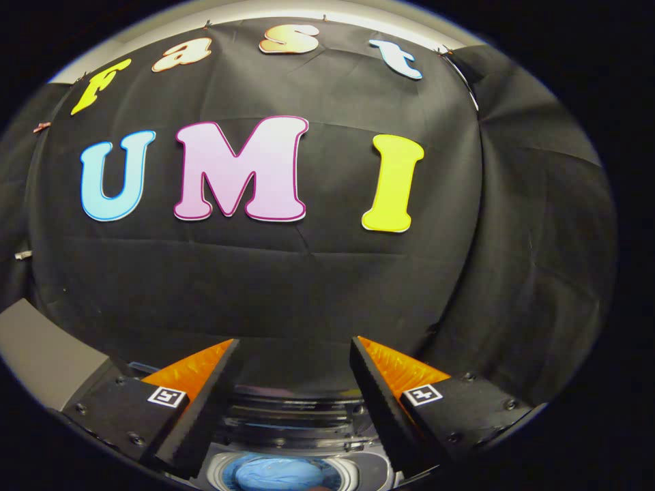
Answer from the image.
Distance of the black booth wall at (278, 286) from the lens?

about 0.599 m

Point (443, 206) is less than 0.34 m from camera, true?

nope

